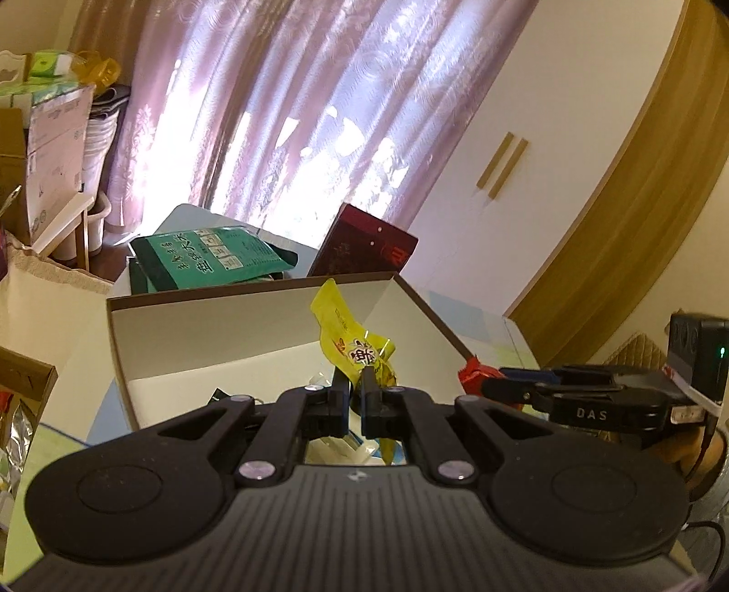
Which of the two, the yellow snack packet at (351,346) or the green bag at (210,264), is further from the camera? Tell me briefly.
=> I'd go with the green bag.
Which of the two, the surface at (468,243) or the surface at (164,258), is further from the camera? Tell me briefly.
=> I'd go with the surface at (468,243).
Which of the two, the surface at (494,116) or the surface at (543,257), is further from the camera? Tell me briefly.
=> I'd go with the surface at (494,116).
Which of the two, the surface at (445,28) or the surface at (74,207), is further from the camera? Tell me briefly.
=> I'd go with the surface at (445,28).
